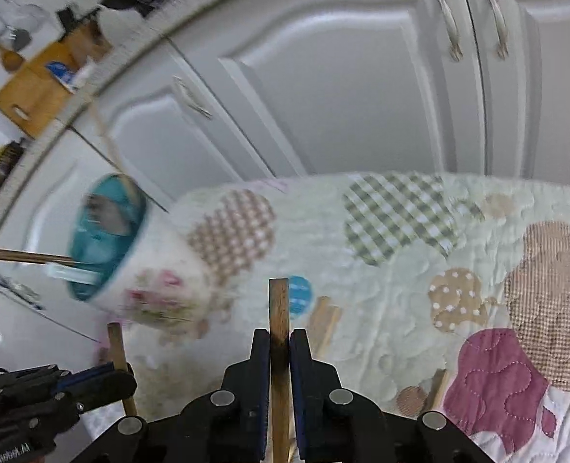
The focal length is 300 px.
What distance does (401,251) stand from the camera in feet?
0.748

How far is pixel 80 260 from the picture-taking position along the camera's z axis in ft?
0.843

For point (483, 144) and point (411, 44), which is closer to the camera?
point (411, 44)

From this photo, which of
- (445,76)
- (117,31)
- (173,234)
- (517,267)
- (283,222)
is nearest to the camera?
(517,267)

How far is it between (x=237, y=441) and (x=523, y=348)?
190 millimetres

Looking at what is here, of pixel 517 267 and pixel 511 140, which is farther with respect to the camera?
pixel 511 140

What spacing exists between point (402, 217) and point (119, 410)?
36.3 centimetres

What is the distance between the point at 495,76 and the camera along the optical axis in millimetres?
309

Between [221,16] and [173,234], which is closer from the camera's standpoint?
[173,234]

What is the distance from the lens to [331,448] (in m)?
0.061

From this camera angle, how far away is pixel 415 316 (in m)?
0.194

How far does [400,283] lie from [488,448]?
0.455 feet

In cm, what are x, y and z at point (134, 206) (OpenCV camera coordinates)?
(-12.2, -2.3, 22.4)

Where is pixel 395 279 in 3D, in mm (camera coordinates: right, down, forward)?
(86, 35, 218)

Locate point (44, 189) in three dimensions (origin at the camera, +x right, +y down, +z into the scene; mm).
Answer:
(-596, -126, 570)

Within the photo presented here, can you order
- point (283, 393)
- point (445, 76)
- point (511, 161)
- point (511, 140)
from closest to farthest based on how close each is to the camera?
1. point (283, 393)
2. point (445, 76)
3. point (511, 140)
4. point (511, 161)

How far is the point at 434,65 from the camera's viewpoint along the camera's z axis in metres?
0.342

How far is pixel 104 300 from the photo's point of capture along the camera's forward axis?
211mm

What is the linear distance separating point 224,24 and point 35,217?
611 millimetres

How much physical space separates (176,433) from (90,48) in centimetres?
115.1

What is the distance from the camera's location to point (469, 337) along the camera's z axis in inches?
6.53

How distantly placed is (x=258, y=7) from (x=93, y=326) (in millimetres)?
819

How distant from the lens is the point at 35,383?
5.12 inches
